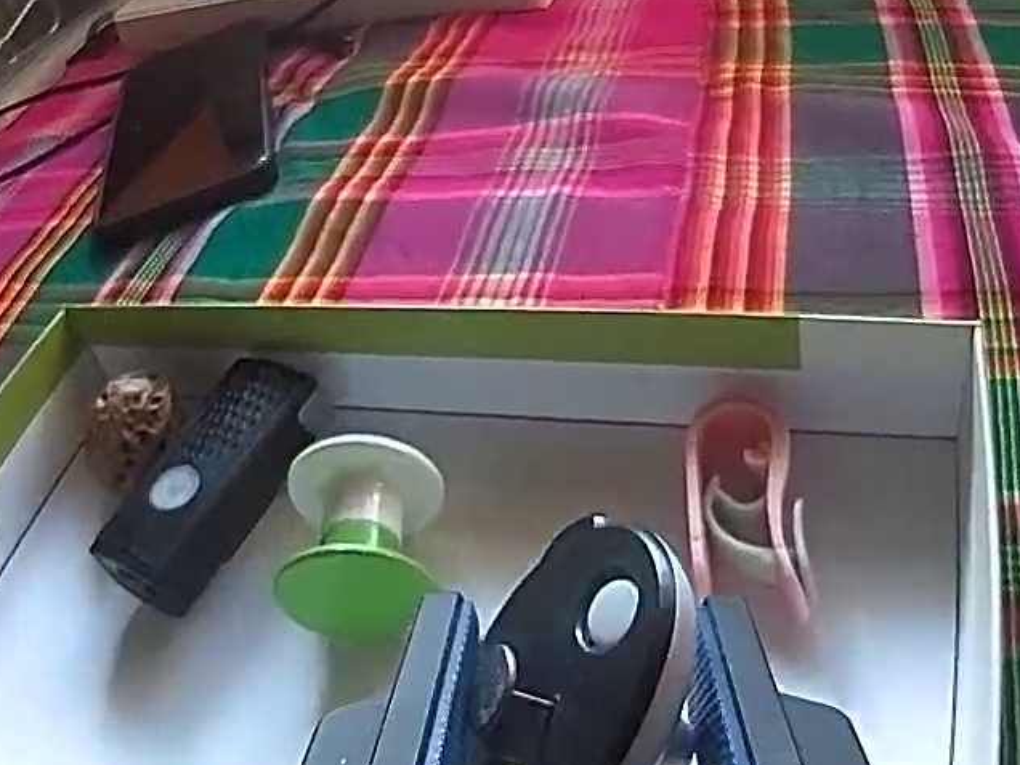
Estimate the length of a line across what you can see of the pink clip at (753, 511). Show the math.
True size ≈ 2.3 cm
Endpoints: (687, 518), (802, 507)
Apparent size = √((802 − 687)² + (518 − 507)²) = 116 px
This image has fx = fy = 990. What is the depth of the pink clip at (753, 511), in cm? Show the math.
Distance = focal length × true size / apparent size = 990 × 2.3 / 116 = 19.6 cm
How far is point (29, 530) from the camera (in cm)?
24.3
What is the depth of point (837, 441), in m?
0.215
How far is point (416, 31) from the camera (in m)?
0.419
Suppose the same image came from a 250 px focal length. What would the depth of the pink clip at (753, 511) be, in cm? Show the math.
Distance = focal length × true size / apparent size = 250 × 2.3 / 116 = 5.0 cm
